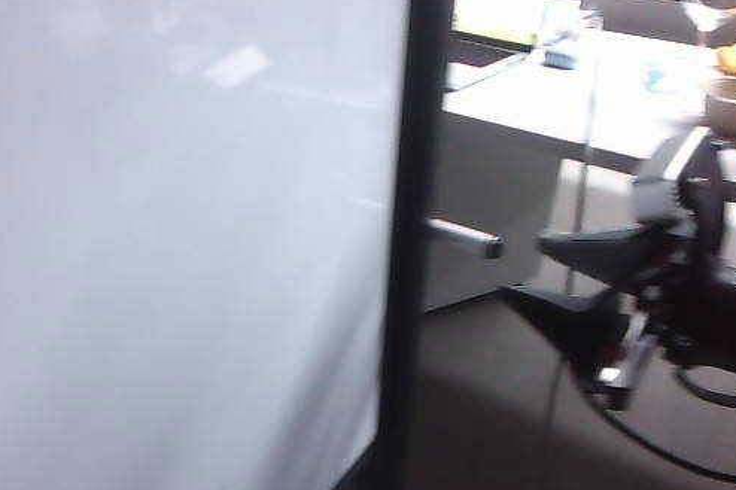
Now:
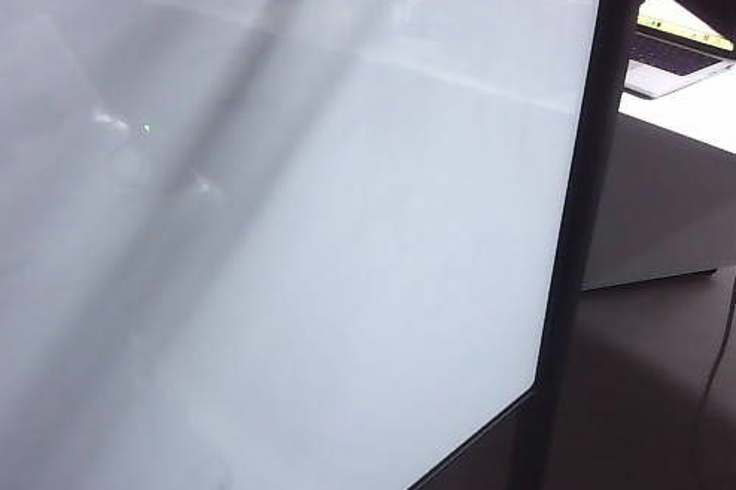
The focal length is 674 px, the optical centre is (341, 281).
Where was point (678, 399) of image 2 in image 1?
[510, 424]
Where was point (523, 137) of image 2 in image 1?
[330, 24]
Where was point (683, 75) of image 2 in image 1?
[480, 66]
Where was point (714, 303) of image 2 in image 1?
hidden
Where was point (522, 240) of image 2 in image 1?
[344, 213]
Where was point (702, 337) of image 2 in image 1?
[520, 355]
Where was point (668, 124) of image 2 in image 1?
[477, 114]
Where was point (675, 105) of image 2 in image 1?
[480, 95]
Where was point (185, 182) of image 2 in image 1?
out of view
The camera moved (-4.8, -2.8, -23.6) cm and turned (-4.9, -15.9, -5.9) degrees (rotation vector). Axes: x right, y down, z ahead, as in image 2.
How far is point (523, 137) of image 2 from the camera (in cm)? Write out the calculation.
Match in image 1: (330, 24)
Lens distortion: small
With the camera's turn undone = (330, 24) rotated by (4.9, 15.9, 5.9) degrees = (557, -47)
Parallax in y = -47 - 137 = -184 px
Pixels from centre = -47 - 281 = -328 px
Depth = (focal length * move down - pixels from centre * move ahead) / parallax = (674 * (-2.8) - (-328) * (-23.6)) / (-184) = (-1887.2 - 7740.8) / (-184) = -9628 / (-184) = 52.3 cm
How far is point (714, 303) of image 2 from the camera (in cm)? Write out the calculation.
Match in image 1: hidden, so can't triangulate
Depth by eye ≈ 184.6 cm
